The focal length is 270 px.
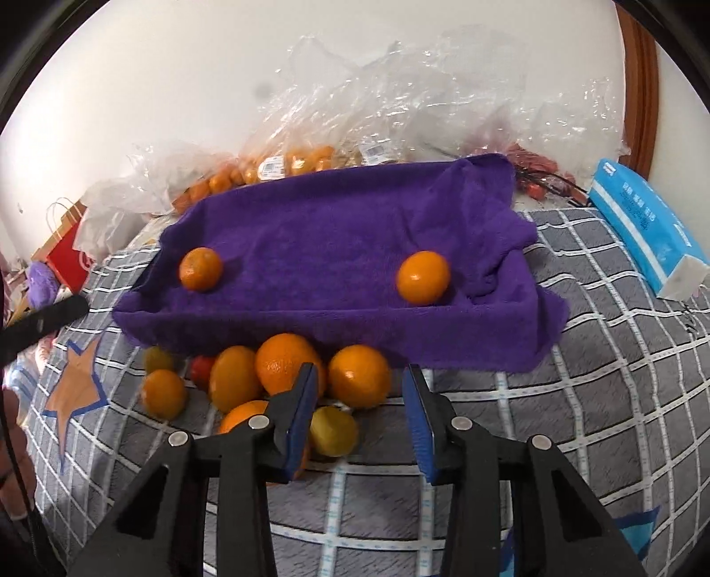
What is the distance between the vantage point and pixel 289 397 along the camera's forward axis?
8.8 cm

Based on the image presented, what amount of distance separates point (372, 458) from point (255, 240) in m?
0.231

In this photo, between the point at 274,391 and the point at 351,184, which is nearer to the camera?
the point at 274,391

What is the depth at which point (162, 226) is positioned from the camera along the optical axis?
376mm

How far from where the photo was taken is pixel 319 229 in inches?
10.00

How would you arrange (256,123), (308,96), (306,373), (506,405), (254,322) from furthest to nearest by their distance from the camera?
(256,123) → (308,96) → (254,322) → (506,405) → (306,373)

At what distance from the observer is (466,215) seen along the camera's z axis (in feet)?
0.708

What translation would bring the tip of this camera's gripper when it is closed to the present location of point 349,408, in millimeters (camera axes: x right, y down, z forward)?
(-7, 19, 8)

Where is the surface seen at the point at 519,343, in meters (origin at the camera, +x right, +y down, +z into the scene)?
(0.085, 0.021, 0.126)

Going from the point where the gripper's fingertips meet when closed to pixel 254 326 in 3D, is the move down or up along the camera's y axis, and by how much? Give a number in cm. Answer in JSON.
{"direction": "up", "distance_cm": 2.3}

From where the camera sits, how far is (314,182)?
0.284 metres

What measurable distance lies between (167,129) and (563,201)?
0.707 meters

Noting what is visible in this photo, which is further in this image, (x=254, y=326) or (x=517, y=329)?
(x=254, y=326)

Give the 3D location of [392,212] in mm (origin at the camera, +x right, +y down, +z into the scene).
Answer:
(31, -87, 253)

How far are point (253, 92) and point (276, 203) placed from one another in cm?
26.6

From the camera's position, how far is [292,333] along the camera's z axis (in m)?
0.143

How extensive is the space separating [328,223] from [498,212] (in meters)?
0.158

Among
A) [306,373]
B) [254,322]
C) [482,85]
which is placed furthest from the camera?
[482,85]

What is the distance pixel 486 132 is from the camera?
245mm

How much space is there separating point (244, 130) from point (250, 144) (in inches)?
2.75

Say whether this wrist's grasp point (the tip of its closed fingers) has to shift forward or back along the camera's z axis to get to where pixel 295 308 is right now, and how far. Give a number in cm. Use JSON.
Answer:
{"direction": "forward", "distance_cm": 5.9}

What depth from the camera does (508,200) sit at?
238 millimetres

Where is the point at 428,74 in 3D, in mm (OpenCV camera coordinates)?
(75, -250, 215)

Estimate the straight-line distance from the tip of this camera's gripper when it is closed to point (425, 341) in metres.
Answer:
0.037

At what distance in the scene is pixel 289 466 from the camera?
0.063 metres

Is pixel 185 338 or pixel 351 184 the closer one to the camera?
pixel 185 338

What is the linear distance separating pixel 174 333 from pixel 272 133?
33.7 cm
